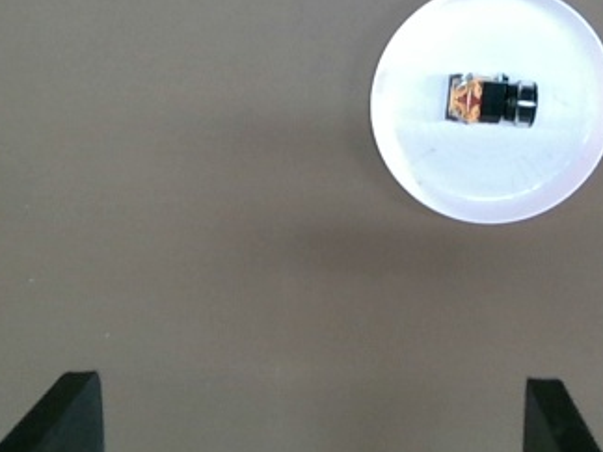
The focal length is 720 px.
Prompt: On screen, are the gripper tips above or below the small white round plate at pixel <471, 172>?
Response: The gripper tips appear below the small white round plate at pixel <471, 172> in the 2D image.

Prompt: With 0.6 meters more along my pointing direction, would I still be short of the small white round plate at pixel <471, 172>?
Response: no

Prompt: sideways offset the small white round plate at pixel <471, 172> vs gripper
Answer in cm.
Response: Looks like 9.7 centimeters to the right.

